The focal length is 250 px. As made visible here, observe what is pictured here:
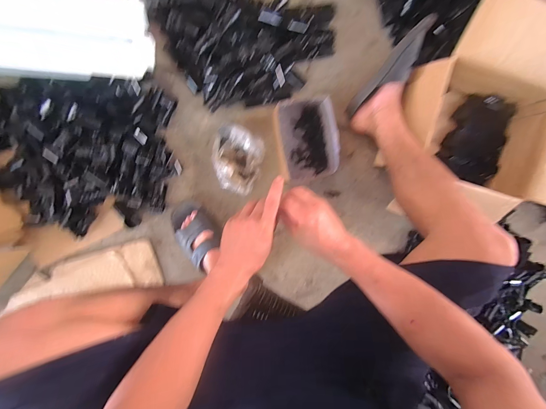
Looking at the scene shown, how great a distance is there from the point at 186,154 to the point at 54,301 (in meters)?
0.430

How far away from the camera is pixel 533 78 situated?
624 millimetres

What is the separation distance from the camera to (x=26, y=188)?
60.5cm

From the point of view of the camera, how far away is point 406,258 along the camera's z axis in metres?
0.481

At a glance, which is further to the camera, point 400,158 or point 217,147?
point 217,147

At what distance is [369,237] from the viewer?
73.2 centimetres

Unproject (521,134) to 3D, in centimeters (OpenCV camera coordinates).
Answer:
(66.9, -18.8, 66.6)

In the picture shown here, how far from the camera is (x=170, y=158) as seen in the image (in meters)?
0.645

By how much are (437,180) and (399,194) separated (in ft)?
0.246

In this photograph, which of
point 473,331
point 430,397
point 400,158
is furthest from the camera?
point 400,158

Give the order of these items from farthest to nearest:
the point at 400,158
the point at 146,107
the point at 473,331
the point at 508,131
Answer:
1. the point at 508,131
2. the point at 146,107
3. the point at 400,158
4. the point at 473,331

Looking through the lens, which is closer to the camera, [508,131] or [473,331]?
[473,331]

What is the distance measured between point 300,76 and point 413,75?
288mm

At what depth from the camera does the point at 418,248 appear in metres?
0.467

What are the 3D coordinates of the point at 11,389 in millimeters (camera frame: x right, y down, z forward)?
(-301, 213, 285)

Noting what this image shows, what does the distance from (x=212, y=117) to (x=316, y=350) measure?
59.5cm

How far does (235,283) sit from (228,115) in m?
0.463

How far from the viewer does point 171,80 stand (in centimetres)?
65.0

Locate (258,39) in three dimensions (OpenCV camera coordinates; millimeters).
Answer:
(-36, -408, 613)

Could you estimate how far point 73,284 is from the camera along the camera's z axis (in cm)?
67.4

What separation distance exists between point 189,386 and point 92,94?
64.7 centimetres

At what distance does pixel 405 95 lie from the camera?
636 millimetres

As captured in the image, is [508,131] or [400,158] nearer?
[400,158]
